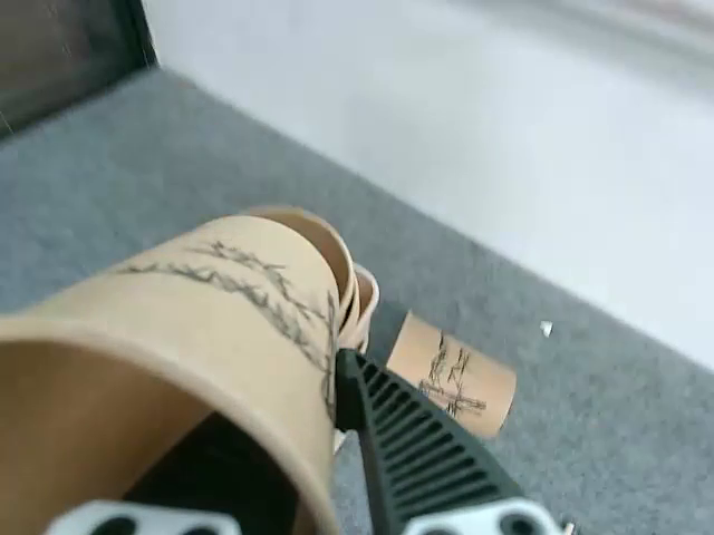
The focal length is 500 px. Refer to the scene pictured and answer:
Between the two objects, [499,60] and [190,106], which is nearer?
[499,60]

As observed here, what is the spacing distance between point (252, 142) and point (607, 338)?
47.8 centimetres

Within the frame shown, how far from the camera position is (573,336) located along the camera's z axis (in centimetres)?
47.1

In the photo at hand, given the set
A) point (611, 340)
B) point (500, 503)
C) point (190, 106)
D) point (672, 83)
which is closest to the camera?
point (500, 503)

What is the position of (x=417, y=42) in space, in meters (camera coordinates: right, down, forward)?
(0.045, -0.195, 0.436)

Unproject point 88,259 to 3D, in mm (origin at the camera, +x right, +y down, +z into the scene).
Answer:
(-276, -9, 503)

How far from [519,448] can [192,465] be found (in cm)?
35.4

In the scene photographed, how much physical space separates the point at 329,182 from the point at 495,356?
0.29m

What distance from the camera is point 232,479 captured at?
8.6 centimetres

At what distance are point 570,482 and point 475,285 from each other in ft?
0.65

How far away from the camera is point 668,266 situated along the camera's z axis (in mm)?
409

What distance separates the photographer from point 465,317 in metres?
0.48

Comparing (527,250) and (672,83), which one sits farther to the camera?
(527,250)

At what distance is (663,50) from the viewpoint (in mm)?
324

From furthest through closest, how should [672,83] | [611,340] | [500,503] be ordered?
[611,340]
[672,83]
[500,503]

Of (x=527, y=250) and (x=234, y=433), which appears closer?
(x=234, y=433)

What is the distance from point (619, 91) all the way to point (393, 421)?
343mm

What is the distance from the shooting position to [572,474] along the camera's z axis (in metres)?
0.38

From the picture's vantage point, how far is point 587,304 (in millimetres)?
492

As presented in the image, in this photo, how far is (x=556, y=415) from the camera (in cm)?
41.3

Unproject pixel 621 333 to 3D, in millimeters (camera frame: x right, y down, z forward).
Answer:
(240, 62, 472)

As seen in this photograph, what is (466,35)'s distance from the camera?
40.3cm

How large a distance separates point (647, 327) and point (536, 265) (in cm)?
11.2
